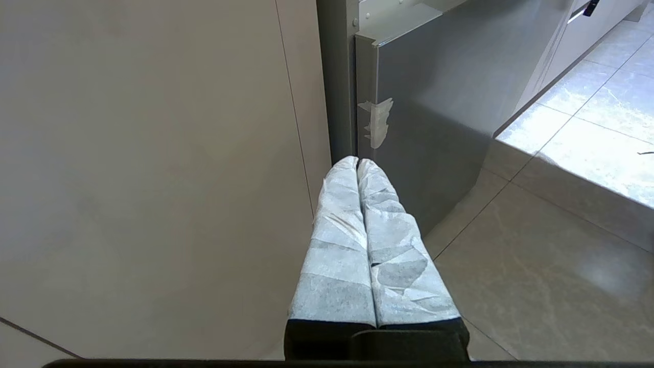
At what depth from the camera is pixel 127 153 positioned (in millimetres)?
445

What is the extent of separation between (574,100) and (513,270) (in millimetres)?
1042

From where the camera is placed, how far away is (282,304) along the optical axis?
979 mm

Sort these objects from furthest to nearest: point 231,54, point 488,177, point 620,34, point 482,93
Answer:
point 620,34
point 488,177
point 482,93
point 231,54

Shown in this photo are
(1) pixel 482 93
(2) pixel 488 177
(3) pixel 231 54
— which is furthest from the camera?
(2) pixel 488 177

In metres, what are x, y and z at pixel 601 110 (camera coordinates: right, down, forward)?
(1.307, -0.368, 1.584)

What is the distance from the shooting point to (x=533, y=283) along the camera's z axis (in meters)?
1.117

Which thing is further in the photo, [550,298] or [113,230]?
[550,298]

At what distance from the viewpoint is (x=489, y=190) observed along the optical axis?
1381mm

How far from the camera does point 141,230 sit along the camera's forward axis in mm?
522

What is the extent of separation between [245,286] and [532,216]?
110.7 cm

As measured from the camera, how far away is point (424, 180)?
3.192ft

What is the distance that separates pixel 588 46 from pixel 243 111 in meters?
2.030

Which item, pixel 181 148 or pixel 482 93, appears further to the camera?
pixel 482 93

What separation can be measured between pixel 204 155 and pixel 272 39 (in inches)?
8.20

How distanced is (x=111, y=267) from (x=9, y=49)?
1.089ft

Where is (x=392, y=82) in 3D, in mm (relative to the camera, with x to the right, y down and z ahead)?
(114, -190, 599)

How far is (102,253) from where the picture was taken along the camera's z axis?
19.59 inches

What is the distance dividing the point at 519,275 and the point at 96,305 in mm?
1206

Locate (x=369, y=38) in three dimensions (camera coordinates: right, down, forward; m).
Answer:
(0.064, -0.239, 0.531)

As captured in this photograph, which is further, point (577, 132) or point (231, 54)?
point (577, 132)

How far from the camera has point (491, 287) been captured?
1125 mm

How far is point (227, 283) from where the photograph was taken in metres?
0.738
